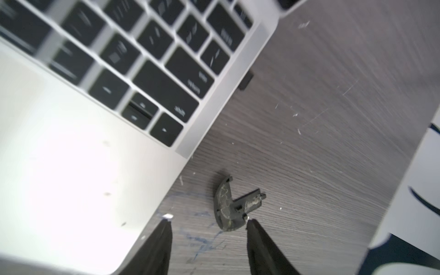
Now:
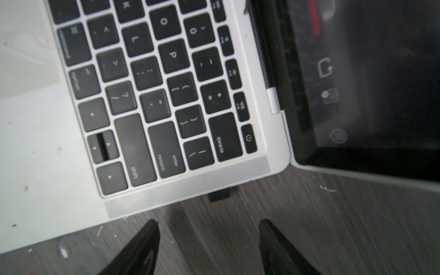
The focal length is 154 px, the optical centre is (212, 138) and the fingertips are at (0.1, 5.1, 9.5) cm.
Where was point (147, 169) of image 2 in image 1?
[187, 100]
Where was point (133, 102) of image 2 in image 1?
[134, 50]
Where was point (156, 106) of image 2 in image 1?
[157, 39]
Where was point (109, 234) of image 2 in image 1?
[189, 175]
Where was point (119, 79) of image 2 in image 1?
[102, 34]
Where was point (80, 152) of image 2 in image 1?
[126, 130]
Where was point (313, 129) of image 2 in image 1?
out of view
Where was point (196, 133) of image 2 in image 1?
[203, 41]
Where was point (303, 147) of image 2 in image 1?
out of view
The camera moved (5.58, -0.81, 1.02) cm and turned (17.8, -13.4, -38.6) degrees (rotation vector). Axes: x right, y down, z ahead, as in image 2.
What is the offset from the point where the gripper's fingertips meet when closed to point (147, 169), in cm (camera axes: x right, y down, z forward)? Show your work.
Match in image 1: (187, 100)
Lens distortion: small
Without the rotation = (187, 100) rotated by (-17.8, 13.4, 38.6) degrees = (234, 150)
Parallax in x = 234 − 147 = 87 px
Pixels from centre = 234 − 212 = 22 px
Depth = (focal length × move right − pixels from centre × move ahead) / parallax = (154 × 5.58 − 22 × 1.02) / 87 = (859.32 − 22.44) / 87 = 836.88 / 87 = 9.6 cm
Right of the camera = (x − centre x) × depth / focal length = (147 − 212) × 9.6 / 154 = -4.1 cm
Down from the camera = (y − centre y) × depth / focal length = (169 − 138) × 9.6 / 154 = 1.9 cm
From the fingertips = (right, down, depth) − fingertips = (-4.1, 1.9, 9.6) − (0.1, 5.1, 9.5) = (-4.2, -3.2, 0.1) cm
Between the fingers? no
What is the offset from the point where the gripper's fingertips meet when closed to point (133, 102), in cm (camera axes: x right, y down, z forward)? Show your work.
Match in image 1: (134, 50)
Lens distortion: small
Without the rotation = (134, 50) rotated by (-17.8, 13.4, 38.6) degrees = (224, 92)
Parallax in x = 224 − 133 = 91 px
Pixels from centre = 224 − 212 = 12 px
Depth = (focal length × move right − pixels from centre × move ahead) / parallax = (154 × 5.58 − 12 × 1.02) / 91 = (859.32 − 12.24) / 91 = 847.08 / 91 = 9.3 cm
Right of the camera = (x − centre x) × depth / focal length = (133 − 212) × 9.3 / 154 = -4.8 cm
Down from the camera = (y − centre y) × depth / focal length = (102 − 138) × 9.3 / 154 = -2.2 cm
From the fingertips = (right, down, depth) − fingertips = (-4.8, -2.2, 9.3) − (0.1, 5.1, 9.5) = (-4.9, -7.3, -0.2) cm
Between the fingers? no
